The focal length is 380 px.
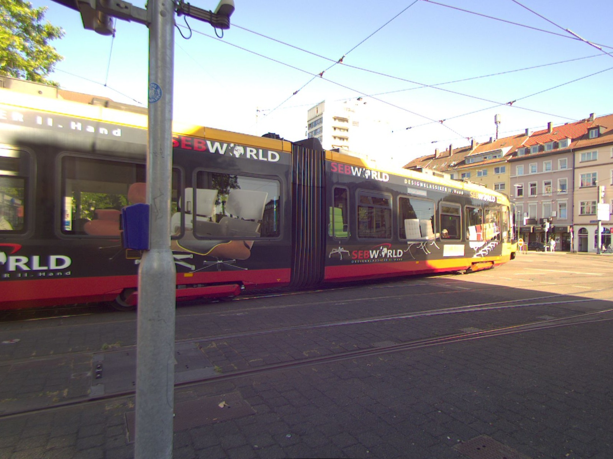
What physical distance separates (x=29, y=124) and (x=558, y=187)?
214ft

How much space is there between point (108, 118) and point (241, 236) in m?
2.90

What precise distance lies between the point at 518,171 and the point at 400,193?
60.0 m

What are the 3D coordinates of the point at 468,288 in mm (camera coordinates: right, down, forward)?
(4161, 1449, 9489)

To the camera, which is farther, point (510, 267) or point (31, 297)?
point (510, 267)

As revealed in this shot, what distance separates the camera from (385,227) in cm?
1141

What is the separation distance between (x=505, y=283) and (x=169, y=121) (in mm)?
10993

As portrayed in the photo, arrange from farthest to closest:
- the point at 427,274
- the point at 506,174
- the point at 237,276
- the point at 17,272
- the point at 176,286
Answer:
the point at 506,174 → the point at 427,274 → the point at 237,276 → the point at 176,286 → the point at 17,272

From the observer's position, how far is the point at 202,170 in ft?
23.7

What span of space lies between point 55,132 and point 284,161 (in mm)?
4002

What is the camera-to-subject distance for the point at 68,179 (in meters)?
5.86

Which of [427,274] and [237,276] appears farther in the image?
[427,274]

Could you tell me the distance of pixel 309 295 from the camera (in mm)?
8183

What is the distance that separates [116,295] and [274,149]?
12.9 feet

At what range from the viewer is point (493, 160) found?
63671mm

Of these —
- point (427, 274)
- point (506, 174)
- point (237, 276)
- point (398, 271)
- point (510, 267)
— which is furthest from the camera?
point (506, 174)

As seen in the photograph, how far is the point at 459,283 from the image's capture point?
10351 mm

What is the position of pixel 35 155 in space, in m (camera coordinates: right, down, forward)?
(-3.92, -1.04, 5.65)

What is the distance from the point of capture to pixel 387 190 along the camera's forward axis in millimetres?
10426

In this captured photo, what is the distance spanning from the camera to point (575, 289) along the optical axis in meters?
9.61

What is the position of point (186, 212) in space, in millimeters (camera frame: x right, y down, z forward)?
(-2133, -282, 6827)

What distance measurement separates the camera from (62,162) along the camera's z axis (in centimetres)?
582

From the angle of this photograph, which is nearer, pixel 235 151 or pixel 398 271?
pixel 235 151
